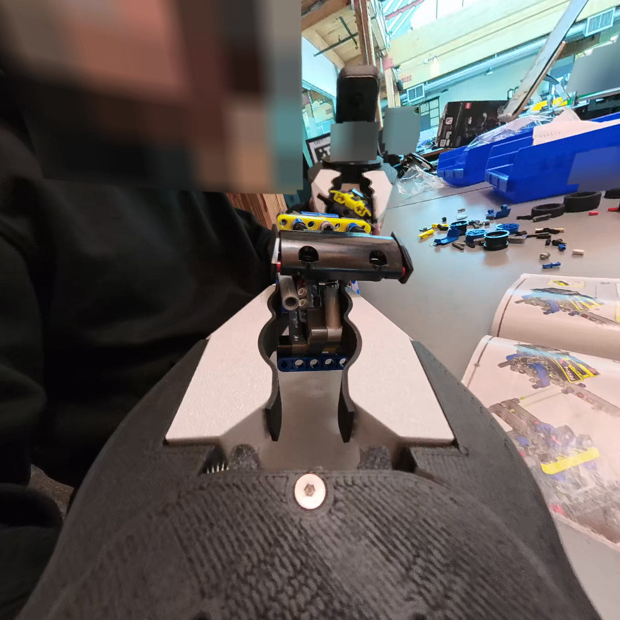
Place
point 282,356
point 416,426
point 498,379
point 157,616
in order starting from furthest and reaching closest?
1. point 498,379
2. point 282,356
3. point 416,426
4. point 157,616

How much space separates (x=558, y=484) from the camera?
0.433 ft

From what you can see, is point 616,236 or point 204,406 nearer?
point 204,406

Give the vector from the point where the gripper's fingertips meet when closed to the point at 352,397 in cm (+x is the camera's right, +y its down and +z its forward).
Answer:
(1.2, 3.9, -8.0)

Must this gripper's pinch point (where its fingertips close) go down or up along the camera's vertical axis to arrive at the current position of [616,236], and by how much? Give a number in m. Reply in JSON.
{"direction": "up", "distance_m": 0.079}

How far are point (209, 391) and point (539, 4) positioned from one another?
7.057 metres

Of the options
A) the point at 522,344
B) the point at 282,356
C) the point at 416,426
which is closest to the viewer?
the point at 416,426

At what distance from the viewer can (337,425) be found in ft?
0.654

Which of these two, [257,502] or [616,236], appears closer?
[257,502]

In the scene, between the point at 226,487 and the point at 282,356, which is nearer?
the point at 226,487

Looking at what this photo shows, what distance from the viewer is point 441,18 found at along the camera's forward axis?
4.472 meters

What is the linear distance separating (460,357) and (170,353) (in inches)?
11.47

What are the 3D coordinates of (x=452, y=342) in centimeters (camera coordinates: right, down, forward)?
(13.3, 3.0, 24.4)

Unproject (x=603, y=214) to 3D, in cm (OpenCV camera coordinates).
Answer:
(44.1, -14.3, 39.1)

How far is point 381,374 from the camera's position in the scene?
0.080m

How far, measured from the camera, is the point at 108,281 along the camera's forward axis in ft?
0.785

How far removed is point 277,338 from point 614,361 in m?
0.224

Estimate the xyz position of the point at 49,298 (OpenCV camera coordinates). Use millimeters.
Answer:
(-211, -9, 211)

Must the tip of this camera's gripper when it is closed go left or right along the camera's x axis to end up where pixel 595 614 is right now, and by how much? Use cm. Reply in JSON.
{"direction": "right", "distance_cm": 4.4}

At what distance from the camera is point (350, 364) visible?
0.083 metres

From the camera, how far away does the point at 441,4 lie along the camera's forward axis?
4398mm

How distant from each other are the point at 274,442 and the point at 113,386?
0.186 meters

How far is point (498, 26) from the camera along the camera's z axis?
4.258m

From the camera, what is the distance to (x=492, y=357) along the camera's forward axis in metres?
0.196

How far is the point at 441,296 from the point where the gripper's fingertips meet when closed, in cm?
23.0

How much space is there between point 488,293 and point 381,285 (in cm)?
13.4

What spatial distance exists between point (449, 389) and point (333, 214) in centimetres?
12.6
